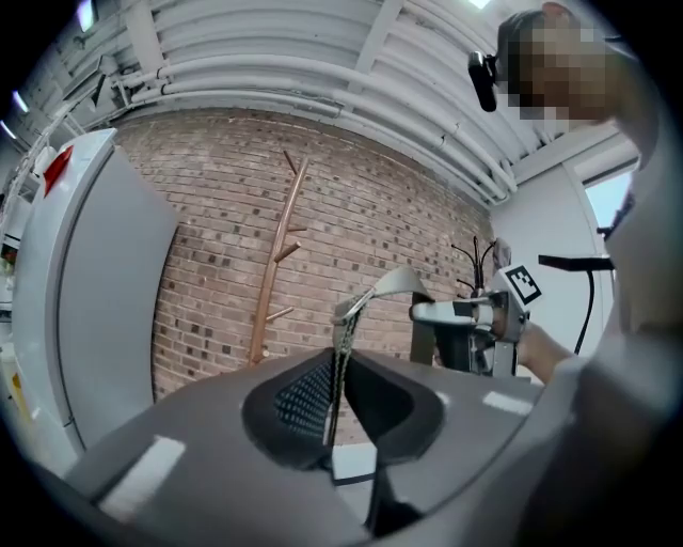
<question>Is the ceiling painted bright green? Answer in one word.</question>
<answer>No</answer>
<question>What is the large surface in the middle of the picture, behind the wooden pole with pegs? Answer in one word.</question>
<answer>Wall</answer>
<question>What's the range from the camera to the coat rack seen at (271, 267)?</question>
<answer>~17.0 inches.</answer>
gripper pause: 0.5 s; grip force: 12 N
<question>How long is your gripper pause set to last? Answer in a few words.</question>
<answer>0.5 s</answer>
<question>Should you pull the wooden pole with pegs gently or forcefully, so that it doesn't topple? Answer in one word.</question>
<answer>Gently</answer>
